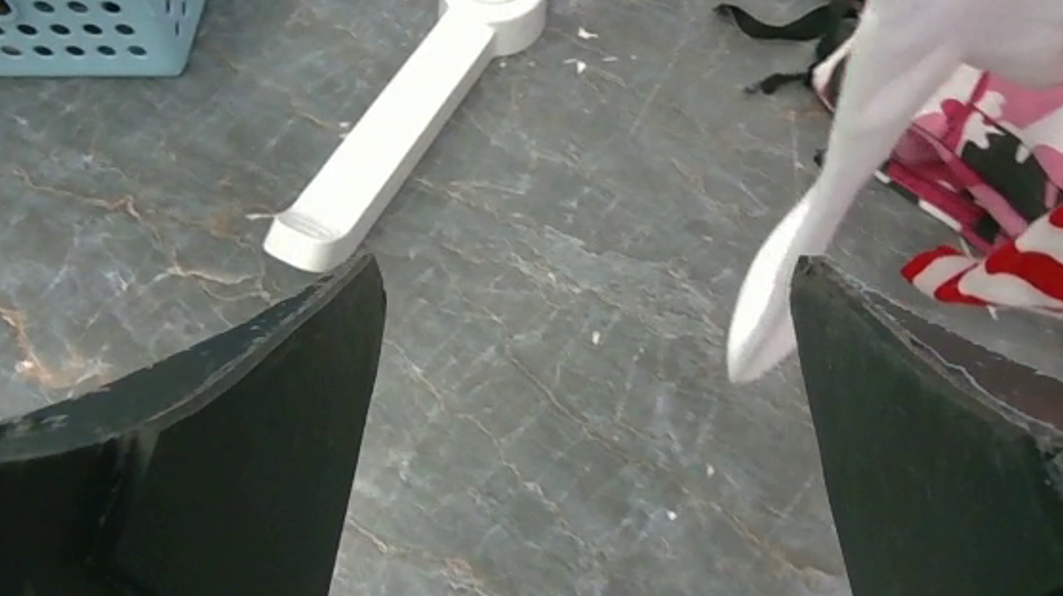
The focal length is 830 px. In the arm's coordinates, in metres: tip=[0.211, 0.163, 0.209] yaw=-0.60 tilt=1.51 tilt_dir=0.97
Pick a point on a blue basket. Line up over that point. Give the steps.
Blue basket: pixel (103, 16)
Going straight down, the gripper lands at: (549, 532)
Offset right in the picture ≈ -0.216 m
Offset up in the picture ≈ 0.210 m
Picture right, in the arm's axes = (cos(yaw), sin(yaw)) = (cos(-0.60), sin(-0.60)) = (0.825, -0.565)
Picture up, in the arm's axes = (-sin(yaw), cos(yaw)) = (0.565, 0.825)
Move = offset right × picture right + offset up × picture up = -0.216 × (0.825, -0.565) + 0.210 × (0.565, 0.825) = (-0.060, 0.295) m
Goal = tip + move = (0.211, 0.163) + (-0.060, 0.295) = (0.151, 0.458) m
Length of the move = √((-0.060)² + 0.295²) = 0.301 m
Lined up already (within 0.02 m)? 0.301 ≥ 0.02, so no
